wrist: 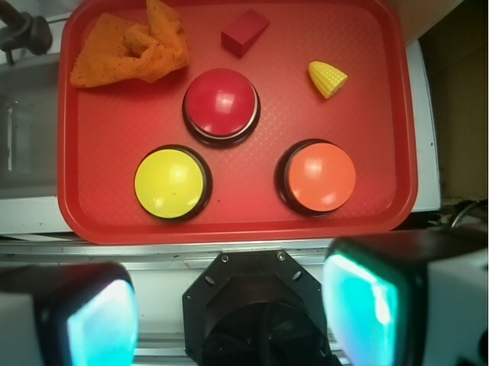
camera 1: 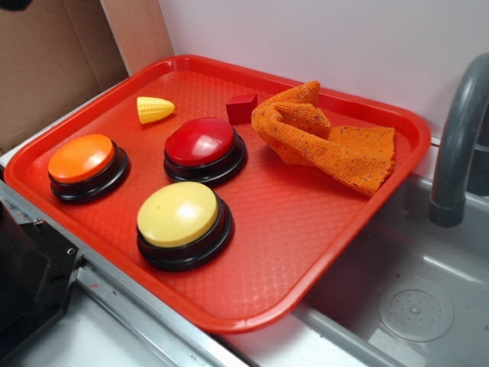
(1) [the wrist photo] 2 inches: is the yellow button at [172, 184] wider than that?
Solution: yes
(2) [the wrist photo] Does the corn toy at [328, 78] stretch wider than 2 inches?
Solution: no
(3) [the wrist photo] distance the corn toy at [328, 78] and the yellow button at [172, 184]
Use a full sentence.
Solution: In the real scene, the corn toy at [328, 78] and the yellow button at [172, 184] are separated by 7.8 inches, point to point.
